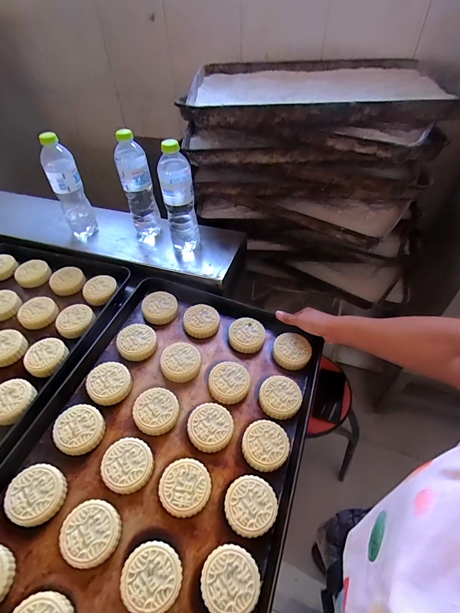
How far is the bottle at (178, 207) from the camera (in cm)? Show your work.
Edges: (167, 138), (192, 260)
Real span ~ 25.6 cm
Span in the image = sqrt((192 - 167)**2 + (260 - 138)**2) = 125 px
Focal length ~ 330 px
Depth = focal length * real span / span in the image = 330 * 25.6 / 125 = 67.6 cm
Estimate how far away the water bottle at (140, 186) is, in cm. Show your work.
Edges: (122, 128), (152, 246)
Real span ~ 26.5 cm
Span in the image = sqrt((152 - 122)**2 + (246 - 128)**2) = 122 px
Depth = focal length * real span / span in the image = 330 * 26.5 / 122 = 71.7 cm
